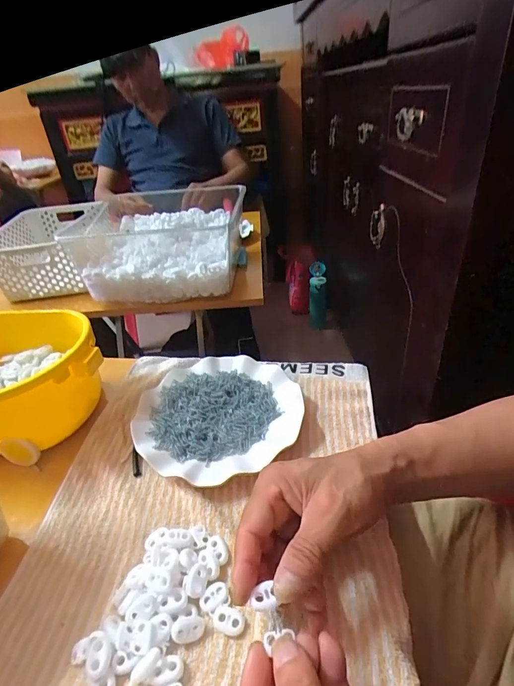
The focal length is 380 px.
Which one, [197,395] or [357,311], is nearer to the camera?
[197,395]

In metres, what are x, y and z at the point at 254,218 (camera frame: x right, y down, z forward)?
(-0.007, -0.407, 1.248)

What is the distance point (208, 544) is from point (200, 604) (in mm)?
42

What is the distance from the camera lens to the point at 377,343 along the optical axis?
6.016 ft

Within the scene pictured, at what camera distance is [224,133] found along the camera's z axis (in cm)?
125.8

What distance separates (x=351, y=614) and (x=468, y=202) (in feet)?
2.535

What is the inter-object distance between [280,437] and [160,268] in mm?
401

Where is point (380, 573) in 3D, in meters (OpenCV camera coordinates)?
(0.092, 0.173, 0.286)

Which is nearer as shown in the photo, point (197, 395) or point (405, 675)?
point (405, 675)

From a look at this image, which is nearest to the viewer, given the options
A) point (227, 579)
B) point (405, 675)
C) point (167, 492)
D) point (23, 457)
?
point (405, 675)

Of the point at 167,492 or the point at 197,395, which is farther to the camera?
the point at 197,395

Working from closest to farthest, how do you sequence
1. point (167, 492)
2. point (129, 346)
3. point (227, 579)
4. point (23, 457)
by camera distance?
point (227, 579) < point (167, 492) < point (23, 457) < point (129, 346)

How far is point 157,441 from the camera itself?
1.302 ft

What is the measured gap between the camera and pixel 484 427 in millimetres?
317

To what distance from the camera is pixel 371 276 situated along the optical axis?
1644 millimetres

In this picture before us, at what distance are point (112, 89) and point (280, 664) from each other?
4.678ft

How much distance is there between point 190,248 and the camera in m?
0.742

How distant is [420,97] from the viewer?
0.571 metres

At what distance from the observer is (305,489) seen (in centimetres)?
26.6

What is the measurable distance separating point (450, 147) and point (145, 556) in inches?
27.64

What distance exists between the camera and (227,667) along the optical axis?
25.2cm

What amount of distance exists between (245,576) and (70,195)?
189.9 centimetres

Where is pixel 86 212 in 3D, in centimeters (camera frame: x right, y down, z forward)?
(-41.1, -31.4, 92.0)
